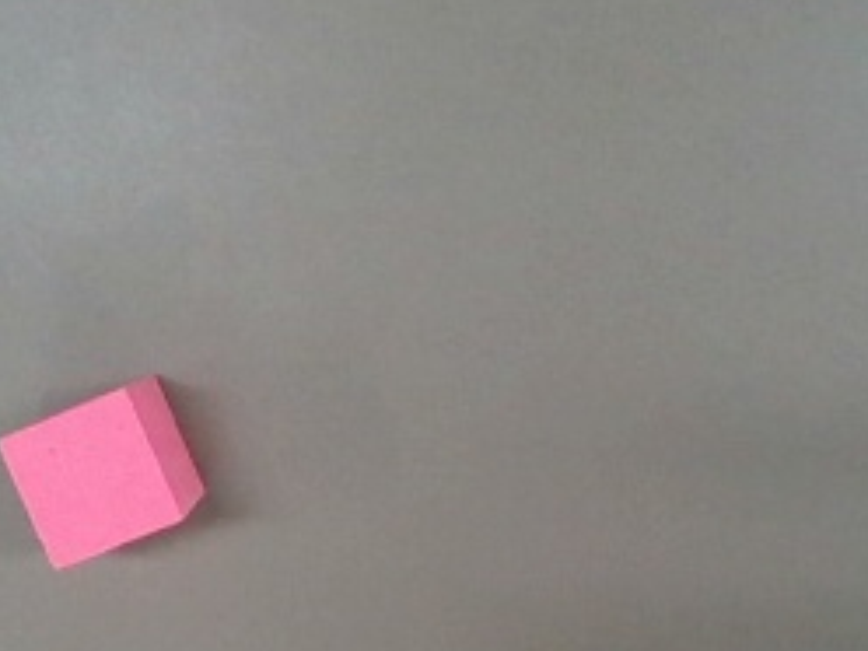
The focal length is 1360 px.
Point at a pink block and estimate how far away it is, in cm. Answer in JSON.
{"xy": [99, 470], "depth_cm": 56.4}
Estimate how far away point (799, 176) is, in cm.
58.4
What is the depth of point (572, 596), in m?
0.627
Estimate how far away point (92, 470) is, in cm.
56.4
